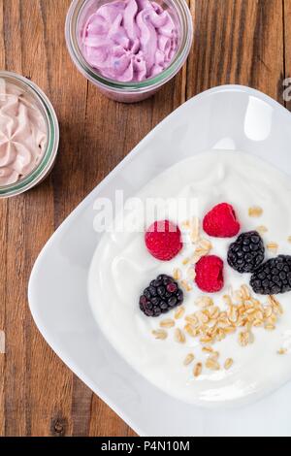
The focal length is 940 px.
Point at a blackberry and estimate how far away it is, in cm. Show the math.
Position in the image: (161, 296)
Opposite edges: (142, 310), (177, 284)
Span in pixels = √((177 - 142)² + (310 - 284)²) = 44 px
True span ≈ 2.4 cm
Distance from the camera = focal length · true span / span in pixels = 940 · 2.4 / 44 = 51.3 cm
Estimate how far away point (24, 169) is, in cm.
51.3
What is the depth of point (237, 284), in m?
0.524
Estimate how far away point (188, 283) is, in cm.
52.5
